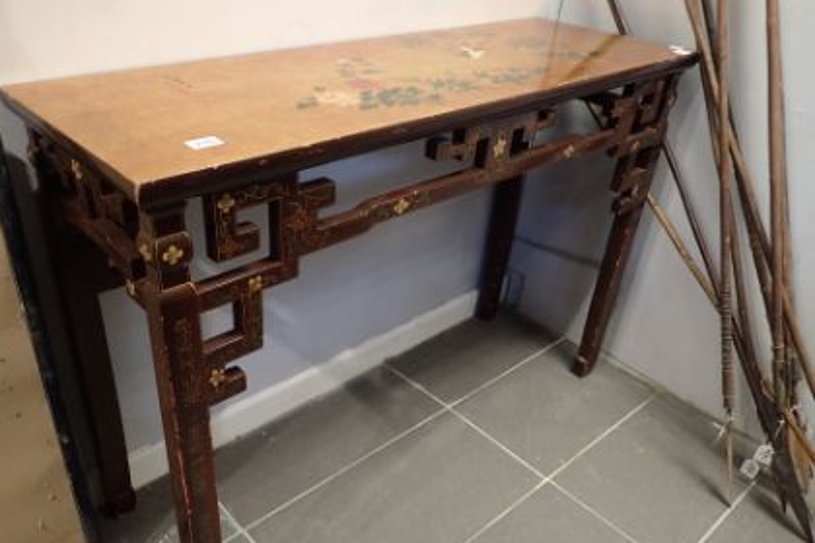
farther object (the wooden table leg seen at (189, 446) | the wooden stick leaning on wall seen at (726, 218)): The wooden stick leaning on wall
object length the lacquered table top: 1.19 meters
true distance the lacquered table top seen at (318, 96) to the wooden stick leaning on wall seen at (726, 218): 1.04 meters
